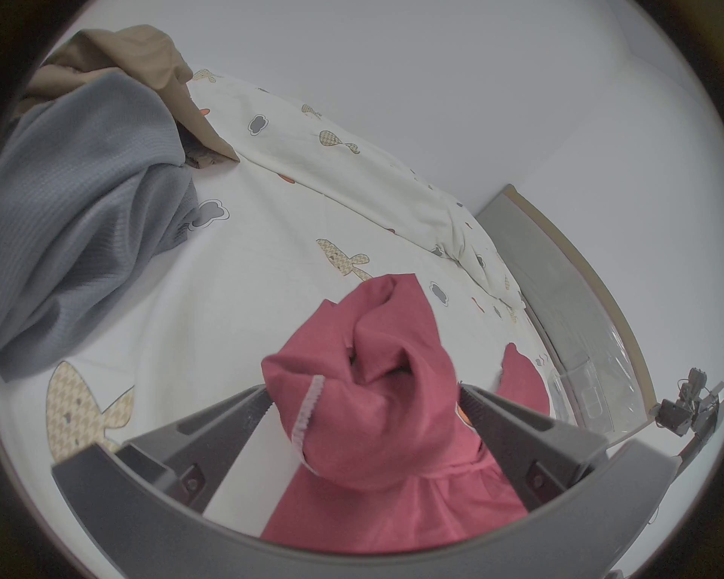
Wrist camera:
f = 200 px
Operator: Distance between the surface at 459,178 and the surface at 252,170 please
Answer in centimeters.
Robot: 102.8 cm
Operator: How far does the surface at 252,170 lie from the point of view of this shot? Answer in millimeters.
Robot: 239 mm
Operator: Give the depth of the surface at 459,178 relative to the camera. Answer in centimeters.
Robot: 88.8 cm
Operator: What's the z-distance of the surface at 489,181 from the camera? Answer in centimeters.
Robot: 93.2 cm
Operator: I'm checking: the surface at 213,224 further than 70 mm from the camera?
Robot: Yes
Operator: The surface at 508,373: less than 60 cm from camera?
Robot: Yes
